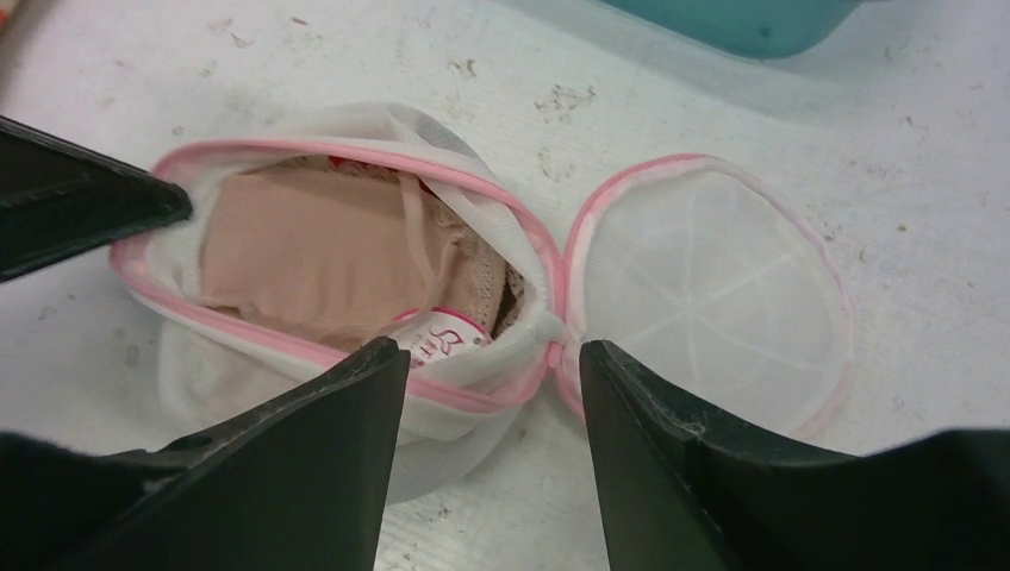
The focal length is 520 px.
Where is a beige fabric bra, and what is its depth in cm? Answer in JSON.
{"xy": [338, 250], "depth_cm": 21.1}
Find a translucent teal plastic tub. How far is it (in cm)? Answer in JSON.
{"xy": [759, 29], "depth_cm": 29.4}
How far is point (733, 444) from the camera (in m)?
0.073
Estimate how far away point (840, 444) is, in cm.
24.7
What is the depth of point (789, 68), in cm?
32.0
